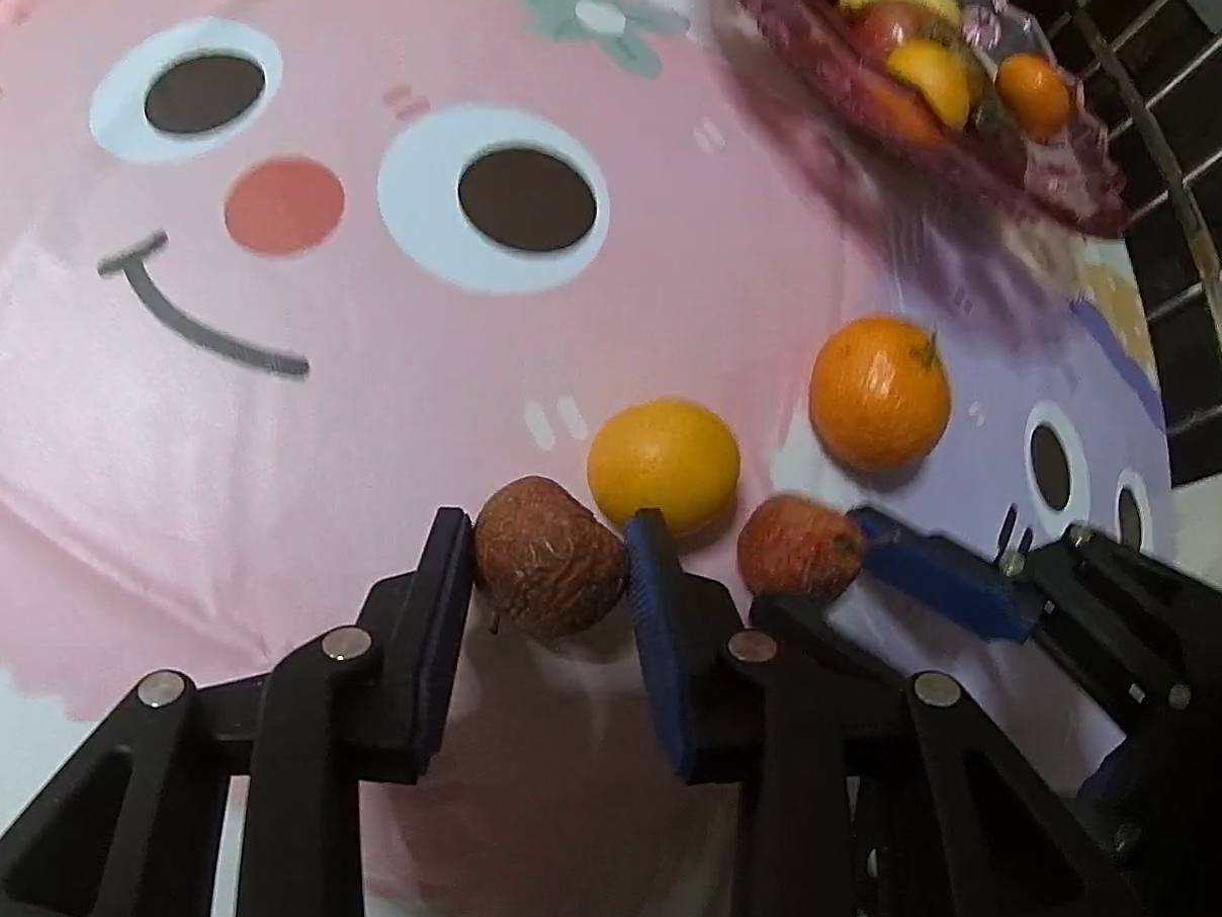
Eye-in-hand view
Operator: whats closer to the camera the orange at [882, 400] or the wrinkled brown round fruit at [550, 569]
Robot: The wrinkled brown round fruit.
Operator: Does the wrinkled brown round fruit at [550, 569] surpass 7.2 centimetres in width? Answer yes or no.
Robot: No.
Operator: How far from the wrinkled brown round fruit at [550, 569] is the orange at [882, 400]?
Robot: 0.099 metres.
